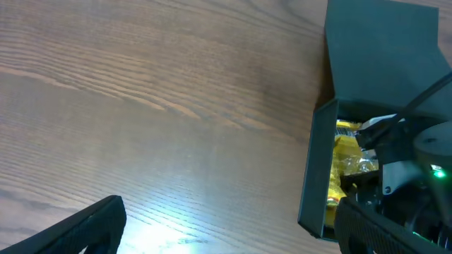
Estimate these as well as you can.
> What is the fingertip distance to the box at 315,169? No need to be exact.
27 centimetres
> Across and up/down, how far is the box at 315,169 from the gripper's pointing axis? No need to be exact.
13 centimetres to the right, 13 centimetres down
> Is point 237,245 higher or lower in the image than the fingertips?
lower
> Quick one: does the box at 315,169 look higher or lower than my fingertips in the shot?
higher
